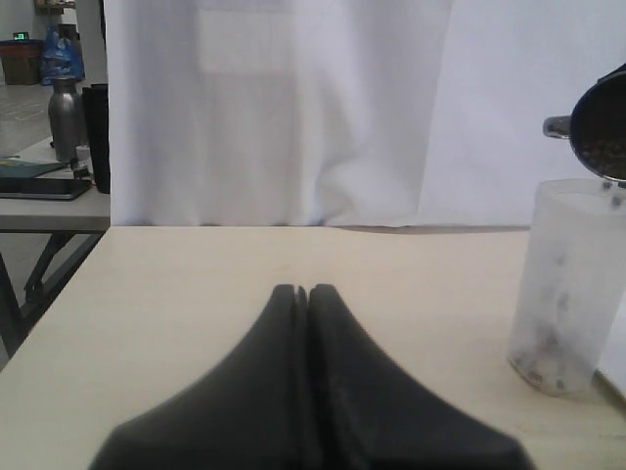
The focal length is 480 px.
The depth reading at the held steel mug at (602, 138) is 28 centimeters.
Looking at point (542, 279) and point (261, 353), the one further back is point (542, 279).
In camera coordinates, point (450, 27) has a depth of 58 centimeters.
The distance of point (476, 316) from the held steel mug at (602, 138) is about 26 centimeters.
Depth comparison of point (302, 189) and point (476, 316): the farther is point (302, 189).
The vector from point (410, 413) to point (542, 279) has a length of 34 centimeters.
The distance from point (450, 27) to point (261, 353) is 58 centimeters.
